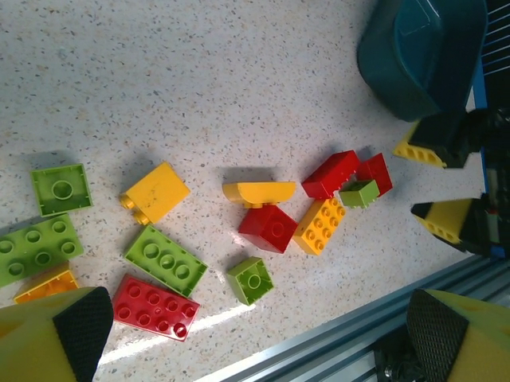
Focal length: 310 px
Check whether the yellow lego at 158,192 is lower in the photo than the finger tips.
No.
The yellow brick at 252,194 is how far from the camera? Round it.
28 centimetres.
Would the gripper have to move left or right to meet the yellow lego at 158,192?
Left.
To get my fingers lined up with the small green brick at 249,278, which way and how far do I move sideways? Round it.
1 centimetre to the left.
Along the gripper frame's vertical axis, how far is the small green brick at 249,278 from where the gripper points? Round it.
The gripper should go 12 centimetres down.
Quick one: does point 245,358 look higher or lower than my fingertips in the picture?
Point 245,358 is lower in the picture.
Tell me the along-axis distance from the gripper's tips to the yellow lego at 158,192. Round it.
14 centimetres.
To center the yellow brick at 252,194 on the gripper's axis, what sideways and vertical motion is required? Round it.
Shift 1 centimetre left and 6 centimetres down.
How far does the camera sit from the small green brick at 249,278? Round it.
28 centimetres.
